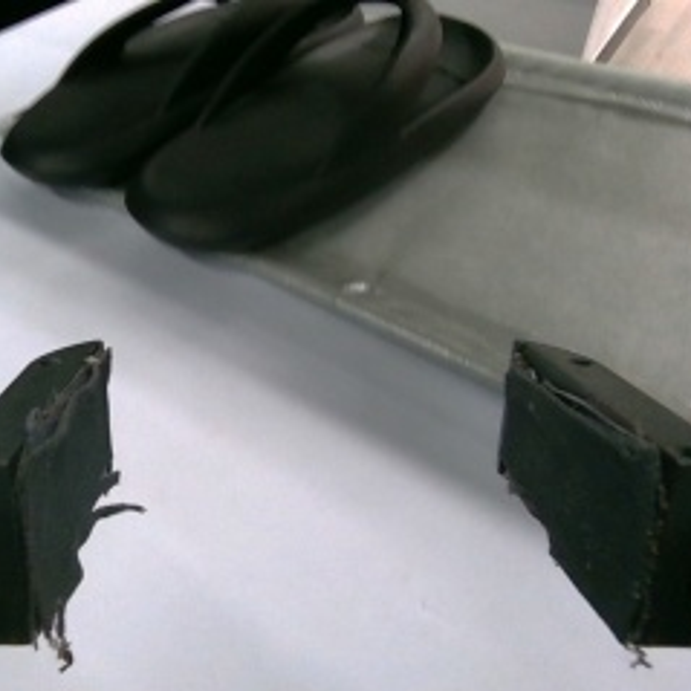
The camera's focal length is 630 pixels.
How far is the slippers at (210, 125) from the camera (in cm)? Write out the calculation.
Real size ≈ 25.0 cm
Edge pixels: (10, 125), (464, 125)
Size in pixels = 464 − 10 = 454 px
Distance from the camera = focal length × real size ÷ size in pixels = 630 × 25.0 ÷ 454 = 34.7 cm
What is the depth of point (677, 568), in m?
0.070
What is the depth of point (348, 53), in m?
0.379
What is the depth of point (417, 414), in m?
0.234
